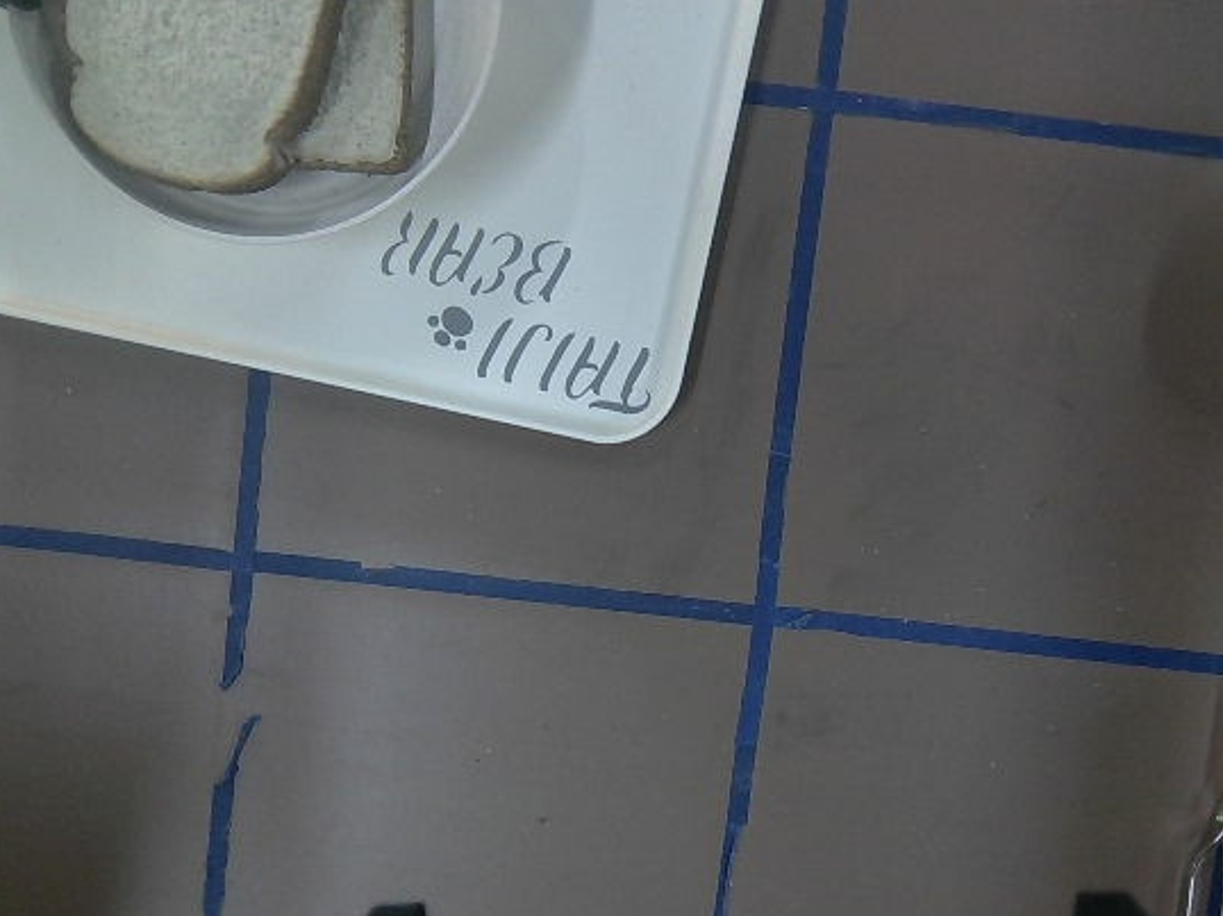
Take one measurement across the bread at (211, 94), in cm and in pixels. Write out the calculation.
True size ≈ 10.7 cm
Edge pixels: (69, 94), (321, 94)
Size in the image = 321 - 69 = 252 px
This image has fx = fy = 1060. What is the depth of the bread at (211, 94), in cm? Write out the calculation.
Distance = focal length · true size / size in the image = 1060 · 10.7 / 252 = 45.0 cm
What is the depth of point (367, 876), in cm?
50.2
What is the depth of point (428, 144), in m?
0.477
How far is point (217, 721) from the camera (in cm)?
49.5
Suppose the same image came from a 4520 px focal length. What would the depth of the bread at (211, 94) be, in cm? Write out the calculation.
Distance = focal length · true size / size in the image = 4520 · 10.7 / 252 = 191.9 cm
